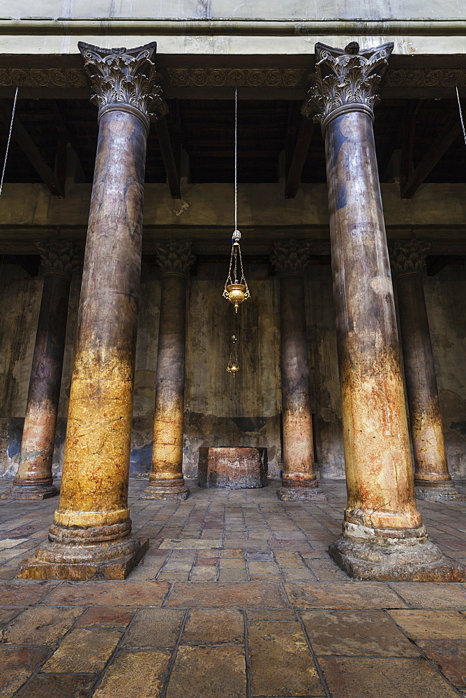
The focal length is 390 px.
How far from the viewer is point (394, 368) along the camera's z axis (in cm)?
387

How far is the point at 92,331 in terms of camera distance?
3895 millimetres

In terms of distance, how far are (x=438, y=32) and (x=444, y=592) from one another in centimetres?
637

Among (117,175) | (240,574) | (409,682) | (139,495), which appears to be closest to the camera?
(409,682)

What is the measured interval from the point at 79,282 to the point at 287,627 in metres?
12.2

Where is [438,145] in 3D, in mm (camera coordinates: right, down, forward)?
(3873, -3833, 7293)

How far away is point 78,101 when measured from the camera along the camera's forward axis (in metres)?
7.42

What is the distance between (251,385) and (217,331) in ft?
6.86

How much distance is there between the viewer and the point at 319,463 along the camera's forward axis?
11.7m

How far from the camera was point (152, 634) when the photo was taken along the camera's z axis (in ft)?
7.67

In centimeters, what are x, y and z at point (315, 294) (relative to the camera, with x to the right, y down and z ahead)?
(278, -182, 1302)

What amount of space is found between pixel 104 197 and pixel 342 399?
3378 mm

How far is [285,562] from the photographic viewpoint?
3713 millimetres

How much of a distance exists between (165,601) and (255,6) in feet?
22.3

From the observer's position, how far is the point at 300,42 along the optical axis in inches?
196

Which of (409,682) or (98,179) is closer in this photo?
(409,682)

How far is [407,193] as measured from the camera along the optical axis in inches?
346

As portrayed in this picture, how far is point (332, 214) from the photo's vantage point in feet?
14.9

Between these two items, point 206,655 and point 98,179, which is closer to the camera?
point 206,655

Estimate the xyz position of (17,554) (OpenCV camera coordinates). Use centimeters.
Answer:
(-219, 209, 394)

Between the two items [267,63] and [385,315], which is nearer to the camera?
[385,315]

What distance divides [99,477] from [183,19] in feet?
18.5

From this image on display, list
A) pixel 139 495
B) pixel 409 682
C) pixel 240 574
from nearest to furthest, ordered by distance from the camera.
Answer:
pixel 409 682, pixel 240 574, pixel 139 495
